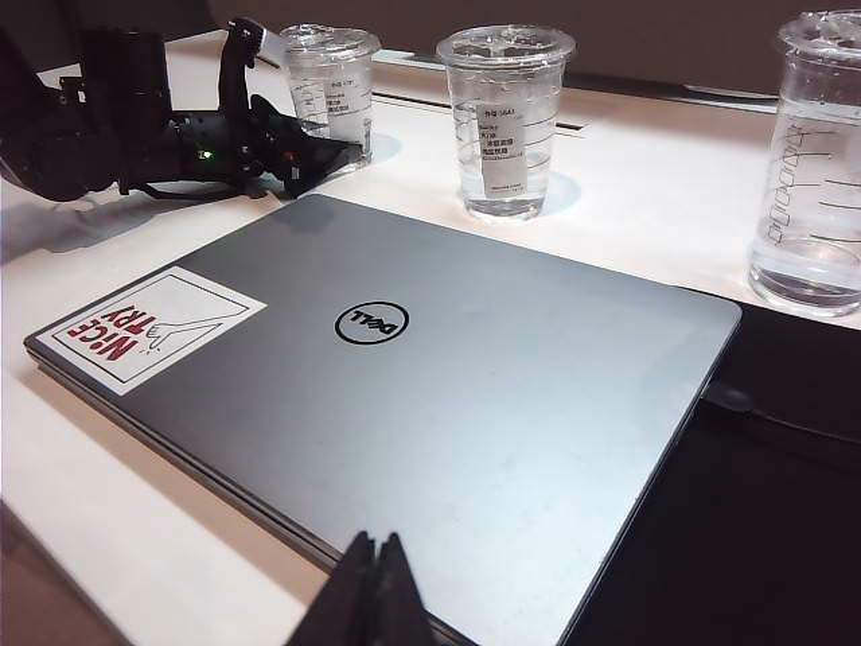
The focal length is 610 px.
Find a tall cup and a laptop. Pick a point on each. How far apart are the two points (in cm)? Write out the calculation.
Tall cup: pixel (503, 67), depth ≈ 39.6 cm
Laptop: pixel (354, 366), depth ≈ 30.0 cm
Gap across the image ≈ 20.3 cm
Depth gap = 39.6 - 30.0 = 9.6 cm
Distance = sqrt(gap across the image^2 + depth gap^2) = sqrt(20.3^2 + 9.6^2) = 22.5 cm
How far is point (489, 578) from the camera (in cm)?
20.5
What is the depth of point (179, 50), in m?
1.072
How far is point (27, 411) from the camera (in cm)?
32.2
